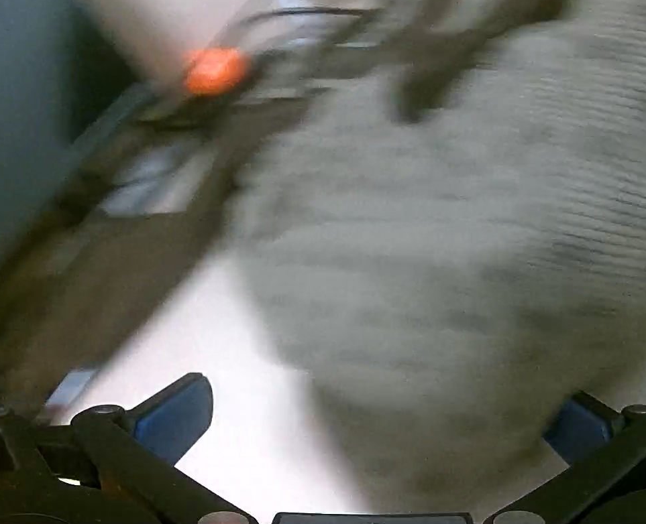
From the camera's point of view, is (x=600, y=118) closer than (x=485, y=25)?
Yes

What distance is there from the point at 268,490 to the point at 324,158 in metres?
0.188

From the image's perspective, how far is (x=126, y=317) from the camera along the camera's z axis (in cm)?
30.9

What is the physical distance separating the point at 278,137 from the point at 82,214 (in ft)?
0.908

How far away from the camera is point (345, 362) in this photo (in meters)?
0.190

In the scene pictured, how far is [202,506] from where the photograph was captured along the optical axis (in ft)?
0.225

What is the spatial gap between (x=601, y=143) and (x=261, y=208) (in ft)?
0.608

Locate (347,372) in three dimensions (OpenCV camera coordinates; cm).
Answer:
(0.9, 4.2, 18.7)

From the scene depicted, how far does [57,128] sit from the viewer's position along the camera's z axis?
1.208 ft

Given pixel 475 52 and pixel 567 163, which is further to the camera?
pixel 475 52

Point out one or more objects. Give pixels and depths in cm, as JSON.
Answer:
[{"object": "dress", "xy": [477, 217], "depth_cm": 19.8}]

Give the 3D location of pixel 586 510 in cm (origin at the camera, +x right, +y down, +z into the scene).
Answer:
(3.9, 3.9, 6.1)

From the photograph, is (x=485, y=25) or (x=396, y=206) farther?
(x=485, y=25)

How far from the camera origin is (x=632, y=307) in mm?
139

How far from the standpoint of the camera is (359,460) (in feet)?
0.542

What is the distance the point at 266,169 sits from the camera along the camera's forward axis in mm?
309

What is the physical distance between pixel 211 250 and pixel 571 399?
0.259 m

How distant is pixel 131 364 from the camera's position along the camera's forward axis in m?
0.300
